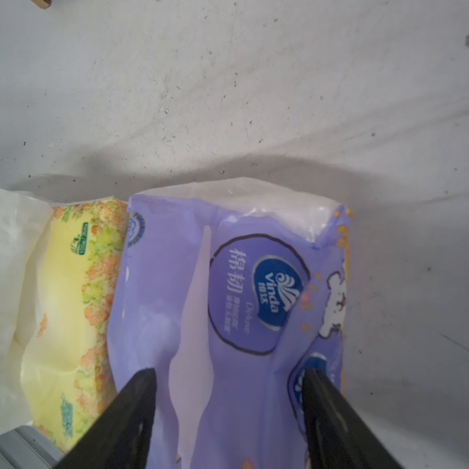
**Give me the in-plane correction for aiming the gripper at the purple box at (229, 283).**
left by 1 mm, then up by 30 mm

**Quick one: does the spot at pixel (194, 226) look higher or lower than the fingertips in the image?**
higher

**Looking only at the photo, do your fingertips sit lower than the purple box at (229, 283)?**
yes

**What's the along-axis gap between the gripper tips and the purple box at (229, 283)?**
16 mm

